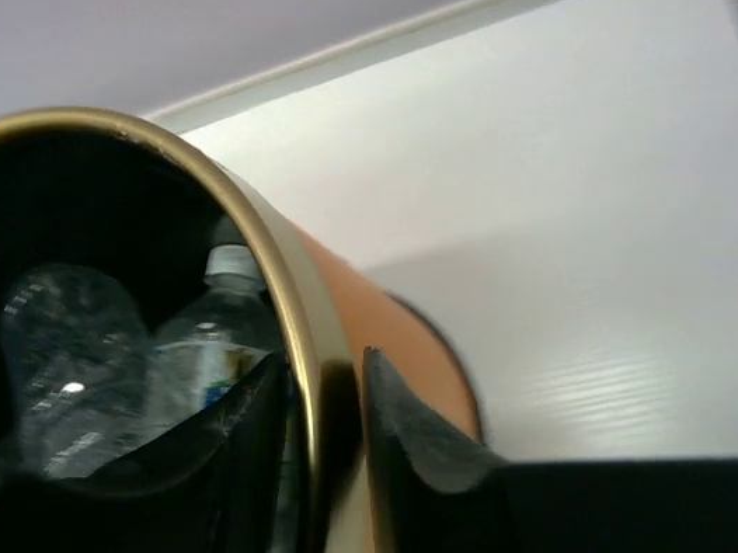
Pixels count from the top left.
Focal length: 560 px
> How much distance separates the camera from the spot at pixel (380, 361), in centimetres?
Approx. 13.2 centimetres.
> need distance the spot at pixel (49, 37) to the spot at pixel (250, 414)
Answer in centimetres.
Approx. 45.5 centimetres.
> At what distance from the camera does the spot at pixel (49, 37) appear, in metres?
Approx. 0.427 metres.
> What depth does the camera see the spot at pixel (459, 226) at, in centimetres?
Approx. 40.2 centimetres.
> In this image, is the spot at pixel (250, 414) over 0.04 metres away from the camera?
Yes.
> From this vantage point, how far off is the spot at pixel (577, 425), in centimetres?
Approx. 34.5 centimetres.
